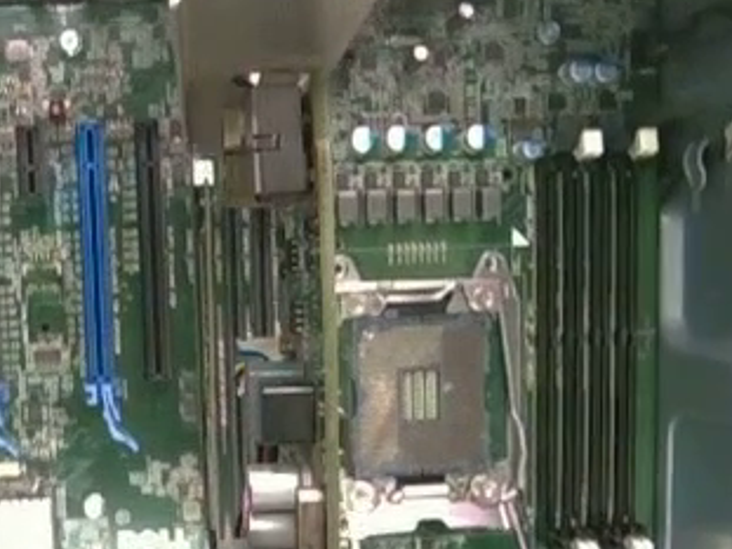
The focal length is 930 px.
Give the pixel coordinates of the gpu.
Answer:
(276, 503)

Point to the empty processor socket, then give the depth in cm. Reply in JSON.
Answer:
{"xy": [427, 387], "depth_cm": 34.6}

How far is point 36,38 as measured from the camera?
0.32 metres

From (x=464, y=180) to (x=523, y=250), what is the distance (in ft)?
0.11

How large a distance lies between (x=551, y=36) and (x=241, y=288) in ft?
0.47

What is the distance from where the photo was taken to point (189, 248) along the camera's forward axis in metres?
0.33

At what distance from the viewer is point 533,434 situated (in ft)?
1.17

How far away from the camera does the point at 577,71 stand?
1.158ft

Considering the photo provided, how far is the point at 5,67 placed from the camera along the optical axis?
316mm

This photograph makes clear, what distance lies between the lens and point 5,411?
31.2 cm

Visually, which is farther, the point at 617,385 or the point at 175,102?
the point at 617,385

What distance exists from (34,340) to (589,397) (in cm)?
20.5

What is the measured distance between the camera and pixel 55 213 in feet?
1.04

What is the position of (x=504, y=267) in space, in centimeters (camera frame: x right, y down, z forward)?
(4.9, -0.2, 35.3)

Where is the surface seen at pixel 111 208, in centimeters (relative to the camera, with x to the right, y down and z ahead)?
(-8.9, -2.3, 32.2)

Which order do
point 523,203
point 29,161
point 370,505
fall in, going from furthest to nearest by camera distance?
point 523,203
point 370,505
point 29,161

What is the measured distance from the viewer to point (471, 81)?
35.0cm

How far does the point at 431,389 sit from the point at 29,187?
0.16 metres

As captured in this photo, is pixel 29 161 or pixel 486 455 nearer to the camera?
pixel 29 161
